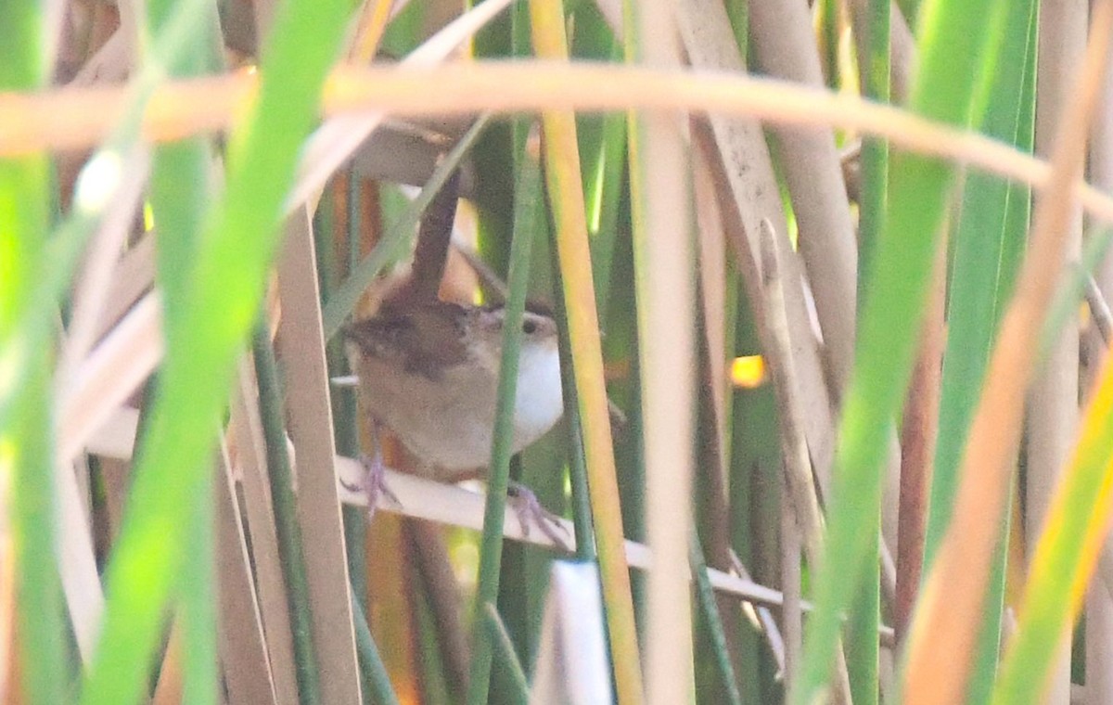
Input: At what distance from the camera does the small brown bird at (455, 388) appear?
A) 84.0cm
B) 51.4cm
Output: B)
